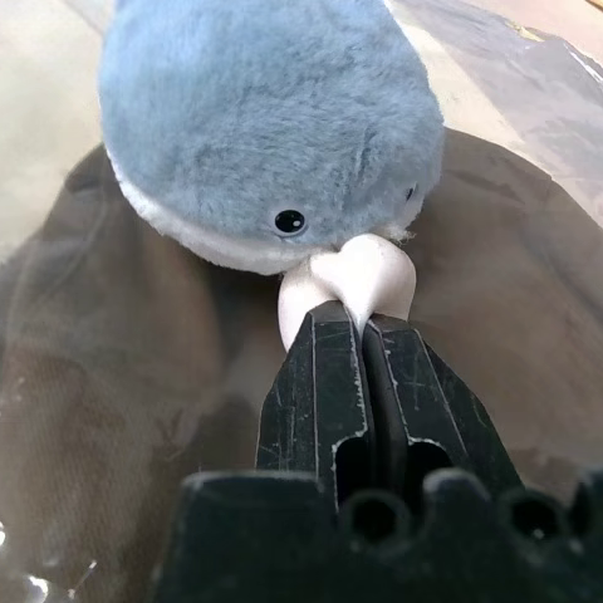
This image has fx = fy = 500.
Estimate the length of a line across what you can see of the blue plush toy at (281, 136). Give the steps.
Real size: about 7.3 cm
Opposite edges: (103, 136), (444, 136)
Apparent size = 444 - 103 = 341 px
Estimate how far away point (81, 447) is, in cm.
10.0
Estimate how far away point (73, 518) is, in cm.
9.3
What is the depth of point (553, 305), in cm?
14.5
